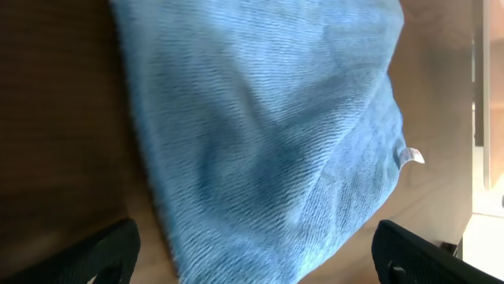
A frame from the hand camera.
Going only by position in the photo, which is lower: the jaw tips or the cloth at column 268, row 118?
the jaw tips
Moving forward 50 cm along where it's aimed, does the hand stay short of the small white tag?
no
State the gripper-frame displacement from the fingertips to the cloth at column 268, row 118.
right 1.0 cm; up 1.7 cm; forward 7.4 cm
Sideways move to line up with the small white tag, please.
right 19.7 cm
